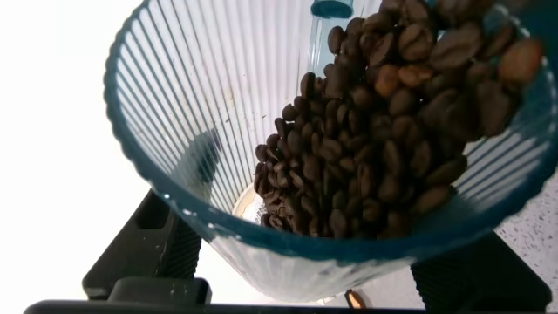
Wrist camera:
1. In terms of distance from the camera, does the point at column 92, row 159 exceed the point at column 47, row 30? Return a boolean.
True
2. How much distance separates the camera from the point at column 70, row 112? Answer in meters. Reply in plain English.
Maybe 0.395 meters.
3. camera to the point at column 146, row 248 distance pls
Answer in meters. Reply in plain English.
0.074 meters.
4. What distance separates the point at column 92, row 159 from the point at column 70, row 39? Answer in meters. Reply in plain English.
About 0.175 meters, straight-line.
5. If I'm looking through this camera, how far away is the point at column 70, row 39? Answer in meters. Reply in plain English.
It's roughly 0.358 meters from the lens.
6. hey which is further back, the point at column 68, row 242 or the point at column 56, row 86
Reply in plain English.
That would be the point at column 68, row 242.
